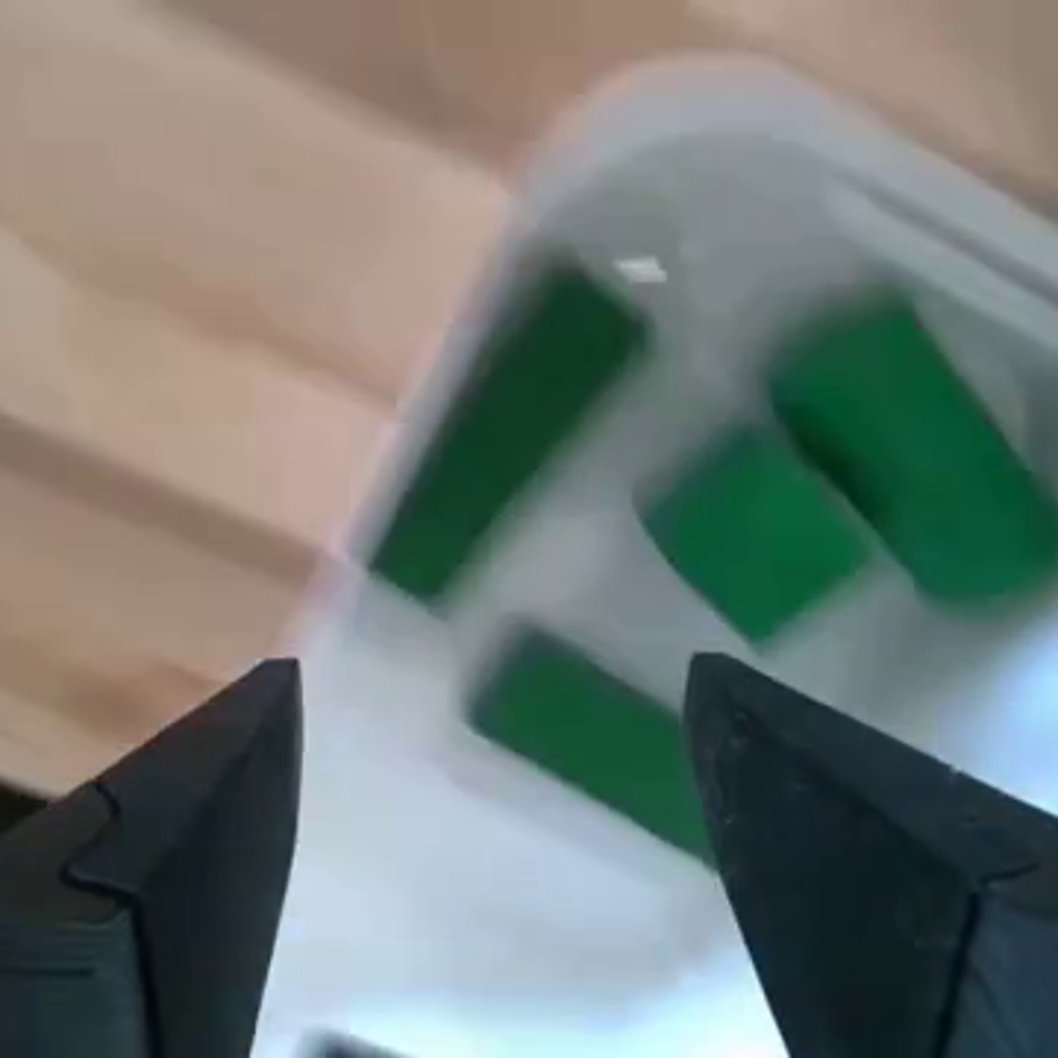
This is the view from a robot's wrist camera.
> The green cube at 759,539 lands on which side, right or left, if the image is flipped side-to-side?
Left.
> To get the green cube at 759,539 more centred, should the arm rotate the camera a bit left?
No.
